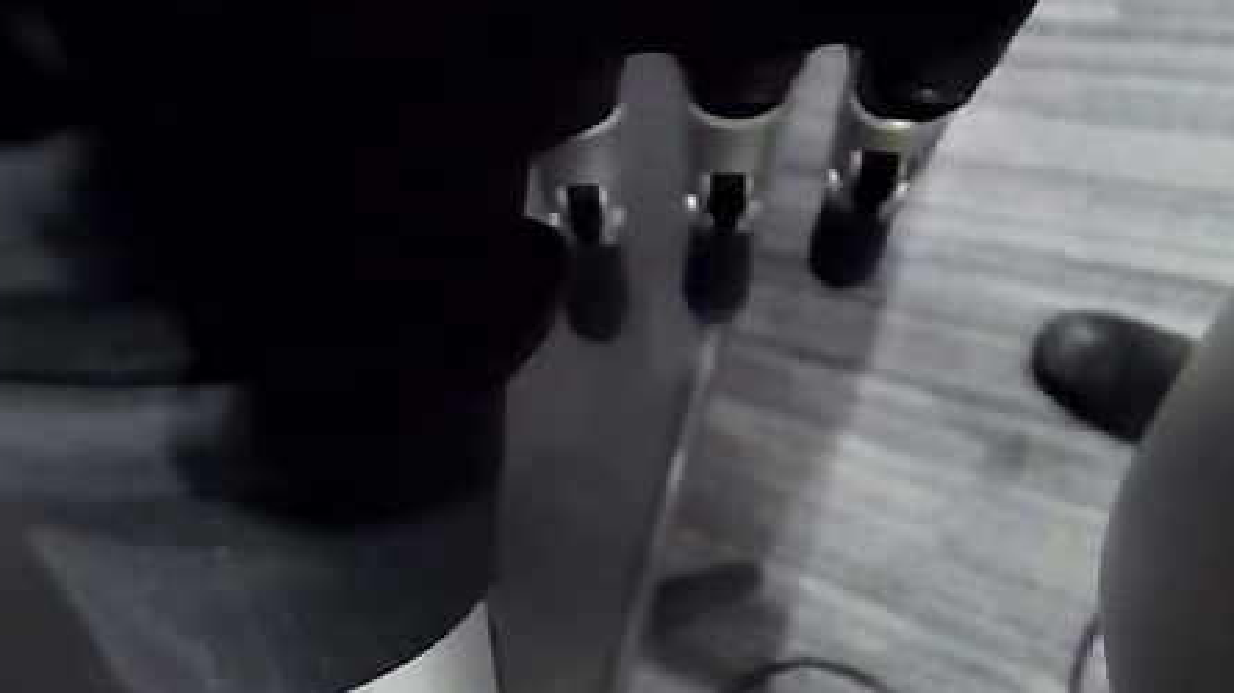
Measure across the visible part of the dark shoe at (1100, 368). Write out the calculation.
Actual size ≈ 7.0 cm
Edges: (1076, 418), (1126, 319)
Size in the image = √((1126 − 1076)² + (418 − 319)²) = 111 px
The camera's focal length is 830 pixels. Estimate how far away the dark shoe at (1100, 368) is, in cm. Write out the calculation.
Distance = focal length × actual size ÷ size in the image = 830 × 7.0 ÷ 111 = 52.3 cm
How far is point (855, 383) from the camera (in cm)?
61.8
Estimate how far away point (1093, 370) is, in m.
0.528
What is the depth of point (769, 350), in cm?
64.8
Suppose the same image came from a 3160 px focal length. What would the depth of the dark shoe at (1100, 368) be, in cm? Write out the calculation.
Distance = focal length × actual size ÷ size in the image = 3160 × 7.0 ÷ 111 = 199.3 cm
